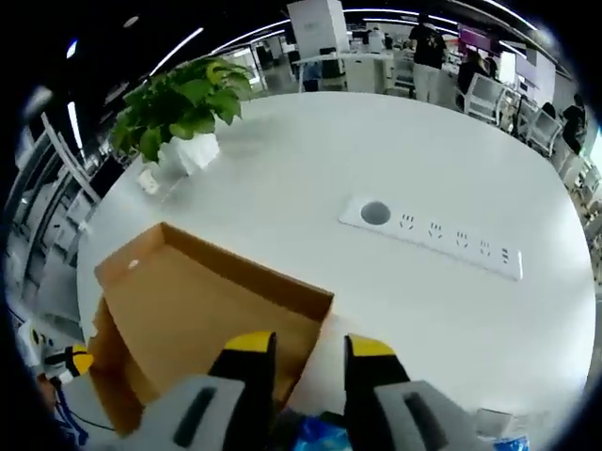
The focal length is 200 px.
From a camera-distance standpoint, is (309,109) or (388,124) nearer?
(388,124)

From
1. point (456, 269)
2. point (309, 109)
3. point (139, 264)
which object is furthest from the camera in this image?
point (309, 109)

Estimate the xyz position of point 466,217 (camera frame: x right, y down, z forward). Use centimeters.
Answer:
(23.4, -3.6, 22.7)

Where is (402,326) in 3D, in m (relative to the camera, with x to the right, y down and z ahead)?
(0.096, 0.088, 0.177)

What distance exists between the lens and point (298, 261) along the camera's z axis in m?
0.242

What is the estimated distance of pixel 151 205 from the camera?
419 millimetres

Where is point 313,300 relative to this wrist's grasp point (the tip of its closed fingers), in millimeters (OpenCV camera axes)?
(-7, -2, 46)

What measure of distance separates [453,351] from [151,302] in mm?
352

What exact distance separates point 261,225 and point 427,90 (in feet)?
8.423

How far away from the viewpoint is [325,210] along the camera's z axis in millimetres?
278

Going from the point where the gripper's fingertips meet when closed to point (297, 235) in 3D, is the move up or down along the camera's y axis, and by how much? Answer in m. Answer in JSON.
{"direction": "up", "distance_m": 0.064}

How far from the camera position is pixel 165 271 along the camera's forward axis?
22.6 cm

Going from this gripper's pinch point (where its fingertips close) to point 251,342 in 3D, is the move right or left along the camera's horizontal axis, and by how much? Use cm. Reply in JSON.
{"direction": "left", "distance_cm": 4.1}

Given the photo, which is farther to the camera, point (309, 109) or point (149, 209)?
point (309, 109)

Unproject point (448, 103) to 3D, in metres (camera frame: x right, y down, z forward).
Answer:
(1.660, -1.652, 1.488)

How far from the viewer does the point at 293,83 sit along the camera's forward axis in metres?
3.430

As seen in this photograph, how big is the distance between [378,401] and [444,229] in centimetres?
24.8

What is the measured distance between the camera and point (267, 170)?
0.363 metres

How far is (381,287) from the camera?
0.671 feet

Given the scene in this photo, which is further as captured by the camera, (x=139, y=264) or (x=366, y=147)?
(x=366, y=147)

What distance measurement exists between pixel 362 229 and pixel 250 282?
15.2cm

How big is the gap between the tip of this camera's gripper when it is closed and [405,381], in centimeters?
7.5

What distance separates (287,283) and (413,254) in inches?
6.03

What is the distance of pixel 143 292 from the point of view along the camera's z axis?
0.611 feet

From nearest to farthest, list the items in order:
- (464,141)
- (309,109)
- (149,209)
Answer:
(464,141), (149,209), (309,109)

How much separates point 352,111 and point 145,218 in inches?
25.53

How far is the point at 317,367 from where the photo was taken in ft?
0.560
